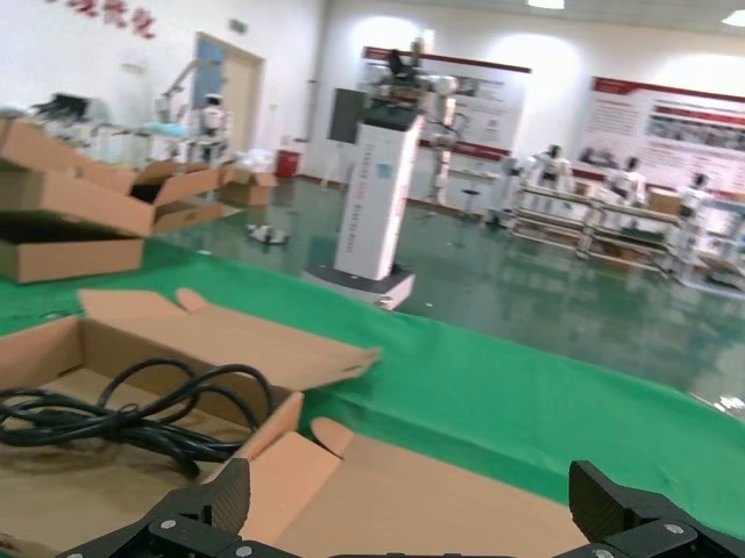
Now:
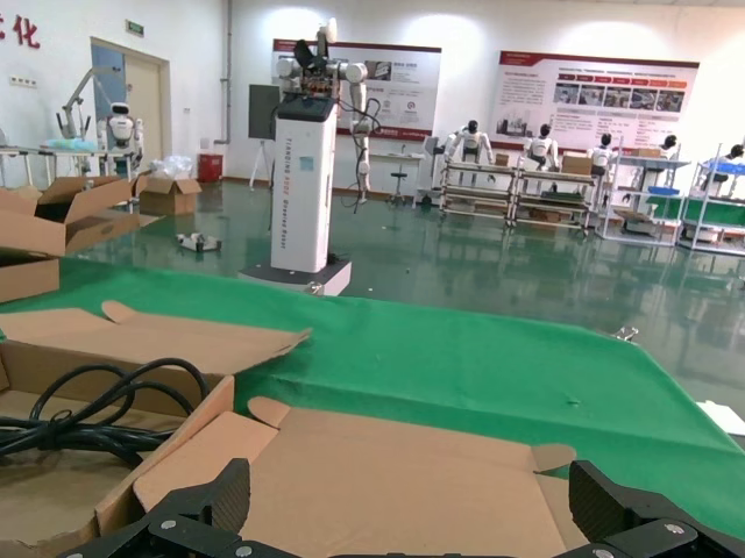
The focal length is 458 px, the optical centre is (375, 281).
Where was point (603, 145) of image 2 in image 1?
[695, 186]
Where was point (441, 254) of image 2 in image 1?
[504, 277]
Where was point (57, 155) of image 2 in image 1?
[153, 137]
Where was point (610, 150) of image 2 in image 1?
[702, 191]
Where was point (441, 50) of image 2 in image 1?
[531, 71]
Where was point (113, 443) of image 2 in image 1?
[173, 447]
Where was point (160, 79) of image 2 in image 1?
[253, 75]
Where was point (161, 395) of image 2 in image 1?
[225, 400]
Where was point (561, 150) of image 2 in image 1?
[647, 186]
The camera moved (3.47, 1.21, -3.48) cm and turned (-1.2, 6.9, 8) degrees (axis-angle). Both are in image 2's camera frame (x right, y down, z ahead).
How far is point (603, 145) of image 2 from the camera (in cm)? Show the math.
Same point in image 1: (695, 186)
Lens distortion: small
Corrected for the turn = (695, 186) rotated by (1.2, -6.9, -8) degrees = (605, 146)
Shift in x = 605 - 603 = 2 px, too small to triangulate
Estimated depth ≈ 633.3 cm
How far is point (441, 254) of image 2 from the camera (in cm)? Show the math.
Same point in image 1: (504, 277)
Lens distortion: small
Corrected for the turn = (504, 277) rotated by (1.2, -6.9, -8) degrees = (444, 254)
Shift in x = 444 - 441 = 3 px, too small to triangulate
Estimated depth ≈ 461.4 cm
